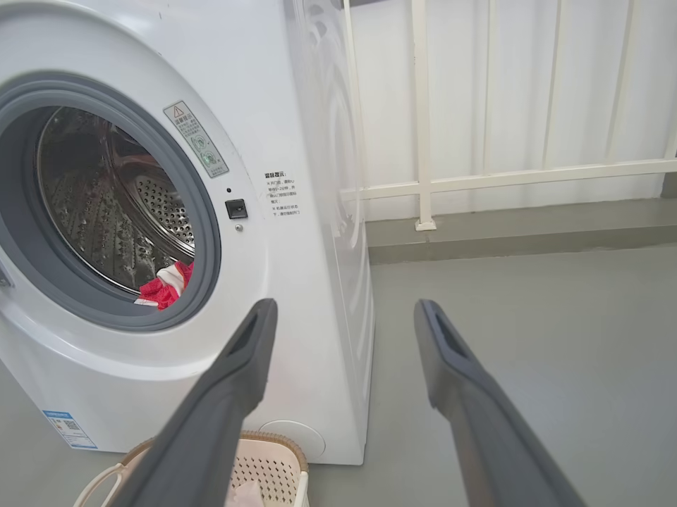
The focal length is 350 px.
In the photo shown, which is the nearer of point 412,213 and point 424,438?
point 424,438

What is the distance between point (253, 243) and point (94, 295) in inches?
11.18

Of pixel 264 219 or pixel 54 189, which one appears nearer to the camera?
pixel 264 219

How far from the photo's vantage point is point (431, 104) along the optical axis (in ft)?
3.189

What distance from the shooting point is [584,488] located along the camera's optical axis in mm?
457

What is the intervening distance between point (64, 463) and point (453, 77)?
4.067 ft

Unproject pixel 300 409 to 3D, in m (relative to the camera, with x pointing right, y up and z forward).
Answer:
(-0.051, -0.209, 0.461)

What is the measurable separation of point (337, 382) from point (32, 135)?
1.599ft

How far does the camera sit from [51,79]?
32.4 cm

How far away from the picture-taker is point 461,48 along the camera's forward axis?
90.5 cm

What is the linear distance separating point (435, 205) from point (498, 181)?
20.9cm

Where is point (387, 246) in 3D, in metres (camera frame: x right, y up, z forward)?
(0.148, 0.020, 1.041)

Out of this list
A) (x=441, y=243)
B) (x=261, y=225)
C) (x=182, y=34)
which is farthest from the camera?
(x=441, y=243)

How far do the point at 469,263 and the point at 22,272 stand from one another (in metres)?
1.008

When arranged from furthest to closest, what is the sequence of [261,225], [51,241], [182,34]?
1. [51,241]
2. [261,225]
3. [182,34]

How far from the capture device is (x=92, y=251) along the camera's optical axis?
59.9 centimetres

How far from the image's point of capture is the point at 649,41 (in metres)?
0.847

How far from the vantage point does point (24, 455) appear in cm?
63.5

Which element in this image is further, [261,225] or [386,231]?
[386,231]

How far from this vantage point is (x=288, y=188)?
32.8cm

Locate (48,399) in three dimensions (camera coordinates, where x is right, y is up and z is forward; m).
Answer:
(-0.471, -0.238, 0.540)

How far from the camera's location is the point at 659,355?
639mm

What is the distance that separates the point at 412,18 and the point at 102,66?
2.606ft
